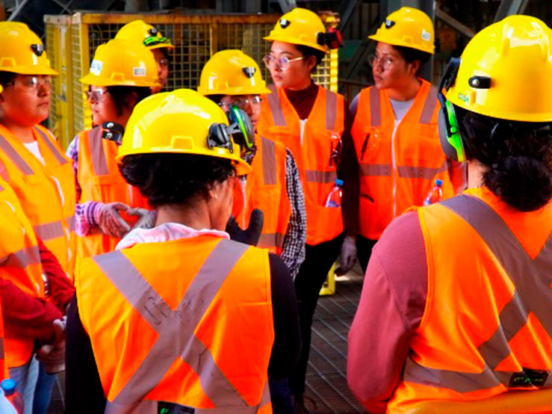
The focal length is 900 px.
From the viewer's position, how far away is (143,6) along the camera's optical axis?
7.85m

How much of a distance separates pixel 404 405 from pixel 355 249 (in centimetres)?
296

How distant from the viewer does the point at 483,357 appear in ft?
7.04

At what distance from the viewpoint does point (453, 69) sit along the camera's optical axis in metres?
2.47

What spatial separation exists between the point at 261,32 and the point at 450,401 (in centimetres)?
494

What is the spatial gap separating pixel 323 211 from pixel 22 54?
1895 mm

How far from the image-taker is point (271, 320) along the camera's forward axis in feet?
7.37

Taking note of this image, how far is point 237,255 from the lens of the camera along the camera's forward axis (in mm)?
2196

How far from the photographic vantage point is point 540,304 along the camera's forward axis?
84.1 inches

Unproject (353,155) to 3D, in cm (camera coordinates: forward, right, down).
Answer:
(517, 44, -29)

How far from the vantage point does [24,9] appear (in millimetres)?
8569

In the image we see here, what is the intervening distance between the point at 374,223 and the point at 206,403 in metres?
3.01

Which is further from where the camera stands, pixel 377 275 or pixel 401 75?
pixel 401 75

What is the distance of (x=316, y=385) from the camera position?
5.45m

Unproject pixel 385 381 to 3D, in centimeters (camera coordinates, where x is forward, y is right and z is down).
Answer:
(225, 27, 44)

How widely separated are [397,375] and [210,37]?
14.9ft

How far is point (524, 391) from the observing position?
7.00 ft

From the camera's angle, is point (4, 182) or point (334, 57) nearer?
point (4, 182)

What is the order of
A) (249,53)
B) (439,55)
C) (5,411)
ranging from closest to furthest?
(5,411), (249,53), (439,55)

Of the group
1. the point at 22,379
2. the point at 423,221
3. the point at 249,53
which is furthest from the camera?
the point at 249,53

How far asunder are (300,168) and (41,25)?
15.7ft

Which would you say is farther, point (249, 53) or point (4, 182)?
point (249, 53)

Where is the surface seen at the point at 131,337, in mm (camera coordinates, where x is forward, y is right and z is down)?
(2134, -344, 311)
